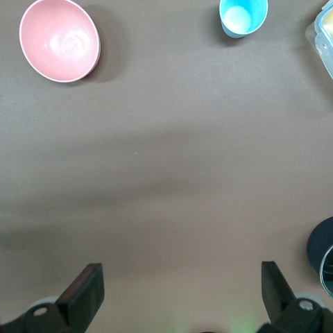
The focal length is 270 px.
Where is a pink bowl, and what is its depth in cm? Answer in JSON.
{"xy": [60, 41], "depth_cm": 49.7}
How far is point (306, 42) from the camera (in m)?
0.510
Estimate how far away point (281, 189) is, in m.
0.586
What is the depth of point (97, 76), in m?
0.523
